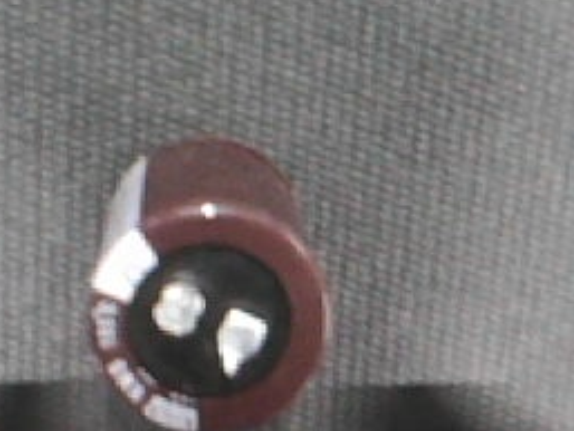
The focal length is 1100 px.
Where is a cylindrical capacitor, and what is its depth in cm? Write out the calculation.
Location: (206, 289)
Edges: (92, 324), (308, 252)
Apparent span = sqrt((308 - 92)^2 + (324 - 252)^2) = 228 px
Real span: about 2.6 cm
Distance from the camera = focal length * real span / apparent span = 1100 * 2.6 / 228 = 12.5 cm
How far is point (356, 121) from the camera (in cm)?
16.3
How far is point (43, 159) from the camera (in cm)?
16.2
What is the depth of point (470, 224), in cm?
16.6
